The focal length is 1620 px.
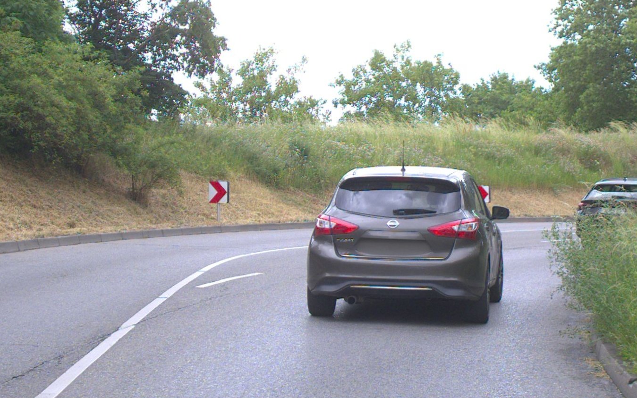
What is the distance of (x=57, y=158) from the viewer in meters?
35.8

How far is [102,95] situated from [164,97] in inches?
401

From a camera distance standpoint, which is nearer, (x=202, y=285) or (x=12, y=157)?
(x=202, y=285)

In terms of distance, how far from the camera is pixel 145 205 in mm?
36453

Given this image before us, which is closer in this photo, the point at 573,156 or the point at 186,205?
the point at 186,205

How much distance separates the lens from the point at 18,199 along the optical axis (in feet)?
105

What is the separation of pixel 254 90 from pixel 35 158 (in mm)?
38159

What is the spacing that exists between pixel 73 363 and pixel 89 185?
2418 cm

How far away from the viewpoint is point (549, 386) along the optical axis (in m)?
11.5

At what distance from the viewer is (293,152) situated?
46.8 m

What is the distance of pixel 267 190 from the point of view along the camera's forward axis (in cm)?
4338

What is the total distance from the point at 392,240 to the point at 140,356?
3.38 meters

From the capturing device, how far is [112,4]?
45.4 metres

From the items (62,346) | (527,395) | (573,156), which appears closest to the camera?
(527,395)

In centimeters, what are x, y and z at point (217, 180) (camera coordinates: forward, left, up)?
(4184, 262, 49)

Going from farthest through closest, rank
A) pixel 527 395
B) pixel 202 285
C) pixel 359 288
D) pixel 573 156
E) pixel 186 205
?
pixel 573 156 → pixel 186 205 → pixel 202 285 → pixel 359 288 → pixel 527 395

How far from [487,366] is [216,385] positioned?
2380 mm

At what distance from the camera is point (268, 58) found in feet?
245

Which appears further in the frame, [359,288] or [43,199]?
[43,199]

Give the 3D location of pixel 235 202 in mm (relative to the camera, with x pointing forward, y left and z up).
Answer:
(37422, 1919, -71)

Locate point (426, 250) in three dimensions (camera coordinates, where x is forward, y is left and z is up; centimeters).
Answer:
(1500, -100, -48)

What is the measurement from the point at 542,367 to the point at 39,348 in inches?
155

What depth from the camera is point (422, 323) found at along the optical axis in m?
15.8
